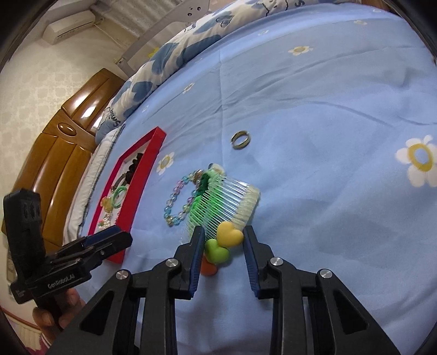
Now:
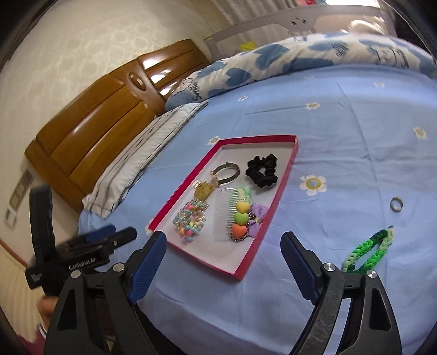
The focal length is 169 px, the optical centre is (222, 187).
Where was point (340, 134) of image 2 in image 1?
[200, 101]
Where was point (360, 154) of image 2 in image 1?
[213, 110]
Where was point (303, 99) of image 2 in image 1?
[184, 85]
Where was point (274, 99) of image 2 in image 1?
[164, 97]
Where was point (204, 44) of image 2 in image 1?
[118, 67]
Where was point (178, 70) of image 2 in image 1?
[100, 102]
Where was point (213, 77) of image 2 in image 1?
[123, 98]
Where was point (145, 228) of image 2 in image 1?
hidden
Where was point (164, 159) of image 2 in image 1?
[97, 189]
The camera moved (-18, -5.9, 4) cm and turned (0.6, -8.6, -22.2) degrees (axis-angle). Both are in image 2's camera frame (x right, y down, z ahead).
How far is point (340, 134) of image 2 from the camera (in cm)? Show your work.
Match in image 1: (200, 101)
Lens distortion: too large to triangulate
Depth ≈ 28.1 cm
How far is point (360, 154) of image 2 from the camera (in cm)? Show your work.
Match in image 1: (213, 110)
Lens distortion: too large to triangulate
Depth ≈ 22.8 cm
